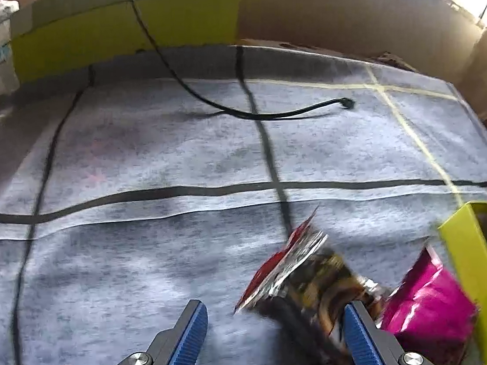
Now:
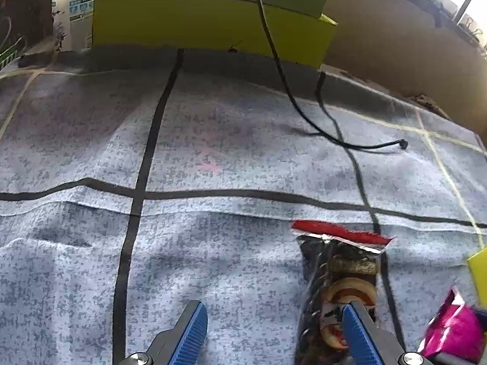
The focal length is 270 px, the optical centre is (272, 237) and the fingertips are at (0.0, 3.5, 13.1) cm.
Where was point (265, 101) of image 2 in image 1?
[160, 93]
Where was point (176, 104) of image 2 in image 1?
[71, 123]
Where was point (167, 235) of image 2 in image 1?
[46, 256]
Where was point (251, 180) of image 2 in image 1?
[125, 182]
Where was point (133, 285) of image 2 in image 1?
[22, 306]
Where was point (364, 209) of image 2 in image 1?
[269, 186]
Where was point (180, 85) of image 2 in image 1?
[80, 102]
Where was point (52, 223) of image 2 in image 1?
out of view
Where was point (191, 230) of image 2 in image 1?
[64, 247]
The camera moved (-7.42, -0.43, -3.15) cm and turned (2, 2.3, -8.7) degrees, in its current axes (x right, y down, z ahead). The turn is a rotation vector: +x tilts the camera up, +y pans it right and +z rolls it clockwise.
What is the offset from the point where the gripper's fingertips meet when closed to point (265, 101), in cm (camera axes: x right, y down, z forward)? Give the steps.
In image 1: (160, 93)
Lens distortion: too large to triangulate
Depth: about 22.8 cm
Right of the camera: about -0.6 cm
Down from the camera: about -12.7 cm
Offset = (right, down, depth) - fingertips = (-0.6, -12.7, 22.8) - (0.0, 3.5, 13.1) = (-0.6, -16.2, 9.7) cm
Would the fingertips close on that exact spot? no
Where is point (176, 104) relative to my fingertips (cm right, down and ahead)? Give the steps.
In image 1: (71, 123)
Lens distortion: too large to triangulate
Depth: about 18.7 cm
Right of the camera: about -7.7 cm
Down from the camera: about -10.6 cm
Offset = (right, down, depth) - fingertips = (-7.7, -10.6, 18.7) - (0.0, 3.5, 13.1) = (-7.7, -14.1, 5.6) cm
Would the fingertips close on that exact spot? no
